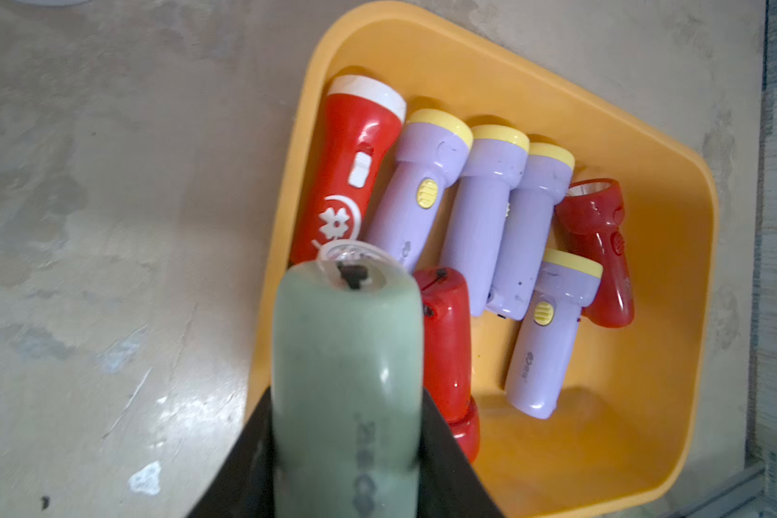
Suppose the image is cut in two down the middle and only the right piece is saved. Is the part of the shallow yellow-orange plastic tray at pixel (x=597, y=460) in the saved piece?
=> yes
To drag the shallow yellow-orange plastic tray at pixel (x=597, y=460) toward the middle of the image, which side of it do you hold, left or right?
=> left
